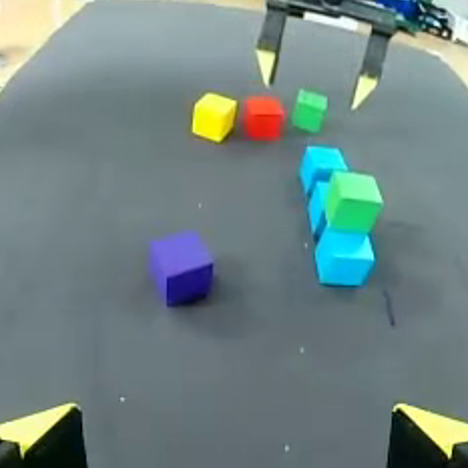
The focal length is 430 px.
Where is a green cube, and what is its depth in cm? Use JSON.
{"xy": [352, 207], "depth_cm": 26.9}
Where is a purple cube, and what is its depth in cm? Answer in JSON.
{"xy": [179, 258], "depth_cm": 24.7}
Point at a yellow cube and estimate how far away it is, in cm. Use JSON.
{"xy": [213, 111], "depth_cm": 35.9}
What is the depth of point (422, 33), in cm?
361.8
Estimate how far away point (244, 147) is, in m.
0.38
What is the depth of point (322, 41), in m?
0.62
